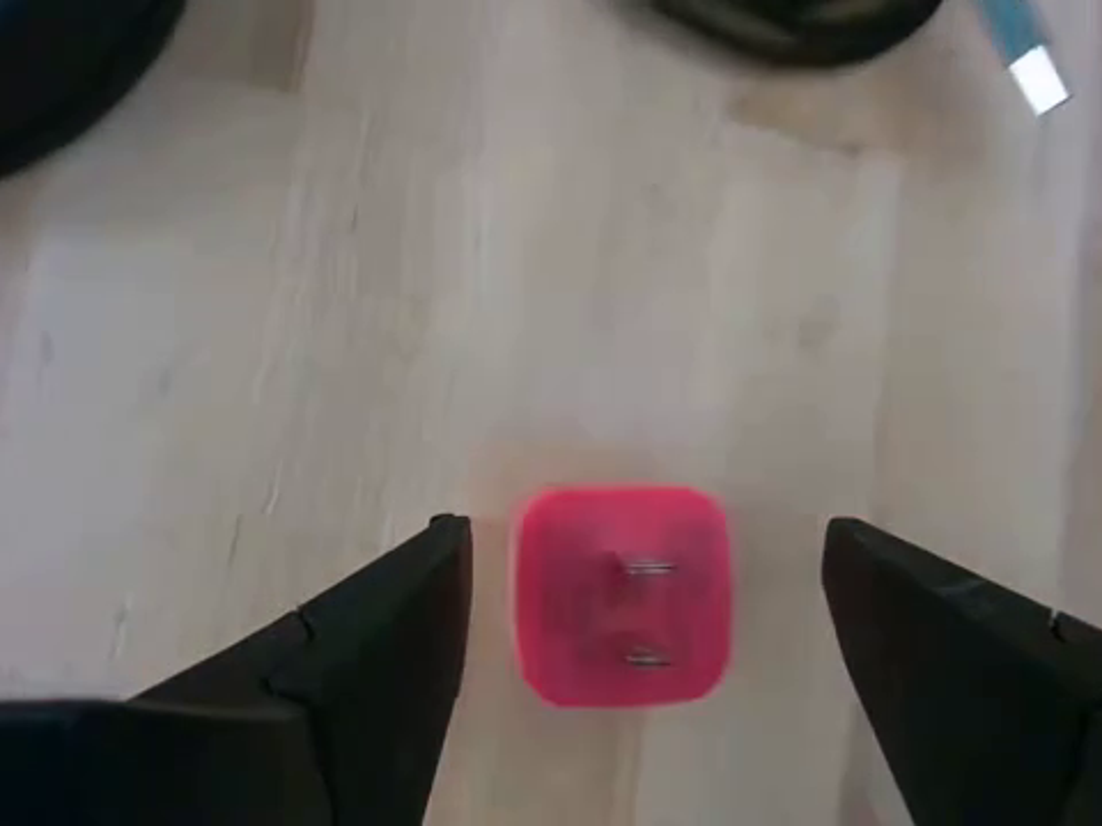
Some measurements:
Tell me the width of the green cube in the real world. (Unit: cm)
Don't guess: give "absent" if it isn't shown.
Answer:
absent
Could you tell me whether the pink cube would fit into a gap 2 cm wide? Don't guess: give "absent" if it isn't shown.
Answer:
No.
